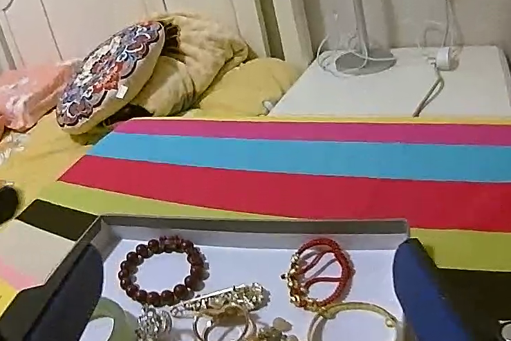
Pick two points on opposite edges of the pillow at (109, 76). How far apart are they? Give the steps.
Real size: about 38.4 cm
Edge pixels: (60, 126), (162, 24)
Size in pixels = sqrt((162 - 60)^2 + (126 - 24)^2) = 144 px
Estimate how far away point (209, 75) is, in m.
1.136
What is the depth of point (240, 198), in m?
0.435
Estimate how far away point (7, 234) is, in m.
0.478
